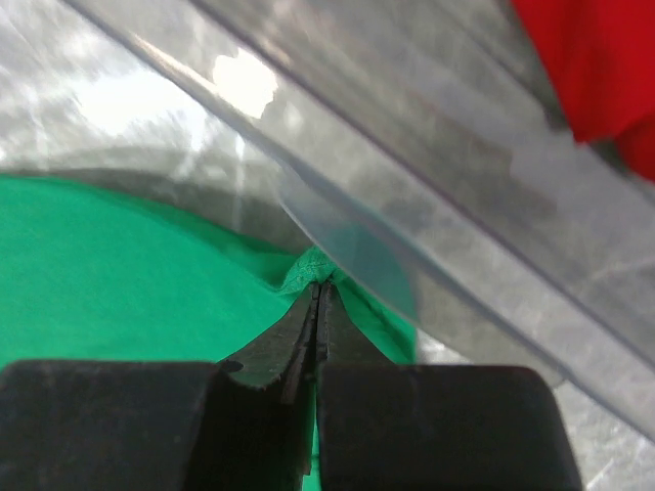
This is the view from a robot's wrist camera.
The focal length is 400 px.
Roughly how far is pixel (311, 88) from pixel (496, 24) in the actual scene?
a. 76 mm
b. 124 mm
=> a
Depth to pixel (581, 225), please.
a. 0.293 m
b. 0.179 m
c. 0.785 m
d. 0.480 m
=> b
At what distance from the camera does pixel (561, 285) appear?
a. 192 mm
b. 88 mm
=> a
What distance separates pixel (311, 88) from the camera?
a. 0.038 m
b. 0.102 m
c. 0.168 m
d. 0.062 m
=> c
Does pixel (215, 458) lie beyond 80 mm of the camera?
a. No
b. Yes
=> a
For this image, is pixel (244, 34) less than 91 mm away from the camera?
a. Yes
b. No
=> b
